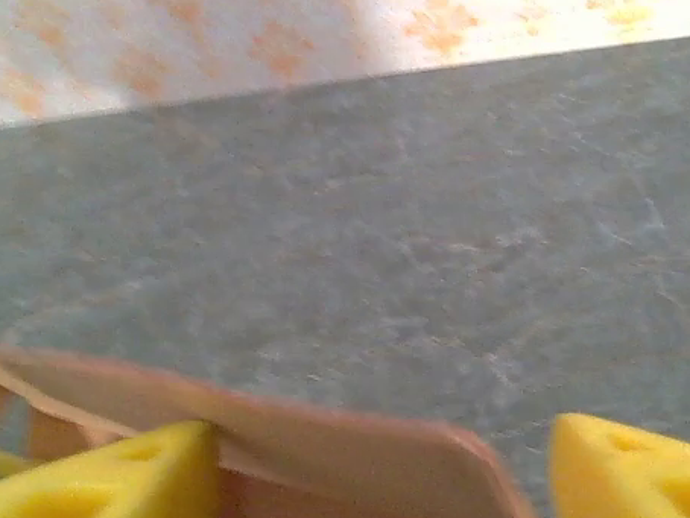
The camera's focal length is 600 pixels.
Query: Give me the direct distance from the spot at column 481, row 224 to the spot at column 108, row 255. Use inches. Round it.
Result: My estimate is 10 in.
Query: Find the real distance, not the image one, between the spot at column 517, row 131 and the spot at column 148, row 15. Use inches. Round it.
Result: approx 13 in
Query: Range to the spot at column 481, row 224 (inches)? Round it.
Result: It's about 13 in away.
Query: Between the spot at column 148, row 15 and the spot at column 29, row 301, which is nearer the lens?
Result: I'd say the spot at column 29, row 301.
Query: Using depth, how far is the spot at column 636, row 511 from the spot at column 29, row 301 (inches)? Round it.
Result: Around 16 in, point to point.
